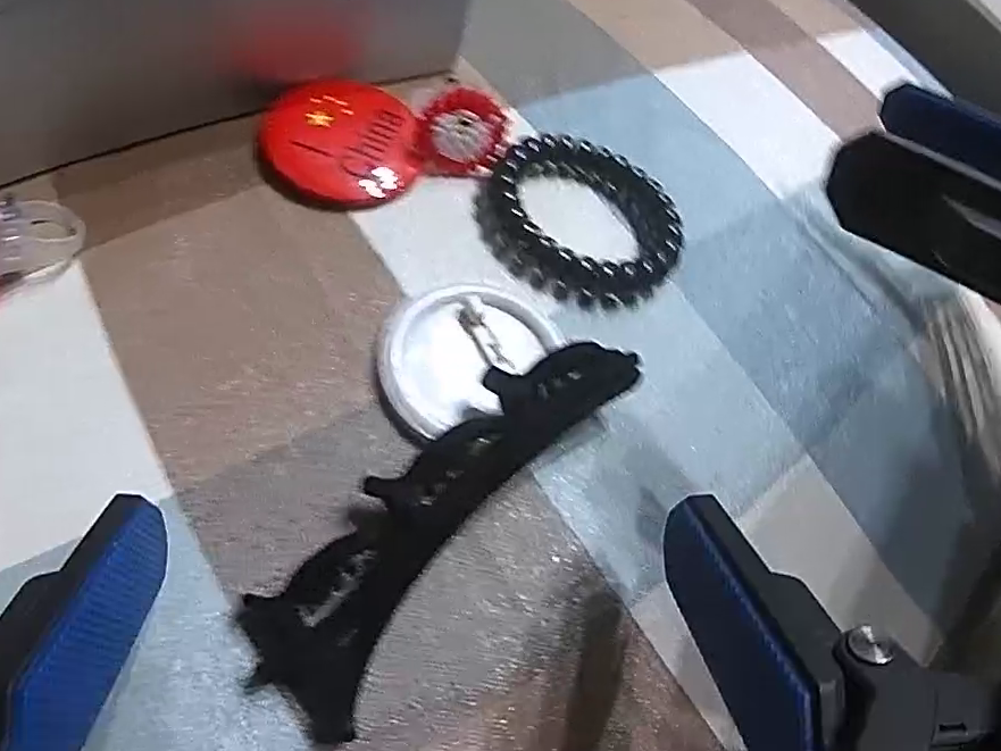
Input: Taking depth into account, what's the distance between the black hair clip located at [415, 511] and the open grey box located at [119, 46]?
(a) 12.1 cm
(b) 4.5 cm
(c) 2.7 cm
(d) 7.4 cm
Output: (a) 12.1 cm
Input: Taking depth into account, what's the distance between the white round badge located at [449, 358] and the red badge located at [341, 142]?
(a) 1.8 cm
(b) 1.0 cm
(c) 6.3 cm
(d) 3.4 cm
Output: (c) 6.3 cm
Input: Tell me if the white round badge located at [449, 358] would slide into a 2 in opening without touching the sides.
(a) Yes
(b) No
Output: (a) Yes
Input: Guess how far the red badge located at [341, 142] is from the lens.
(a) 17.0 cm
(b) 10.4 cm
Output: (a) 17.0 cm
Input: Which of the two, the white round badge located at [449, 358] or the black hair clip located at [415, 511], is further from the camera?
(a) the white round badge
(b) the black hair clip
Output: (a) the white round badge
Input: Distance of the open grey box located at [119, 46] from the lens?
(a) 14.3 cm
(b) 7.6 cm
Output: (a) 14.3 cm
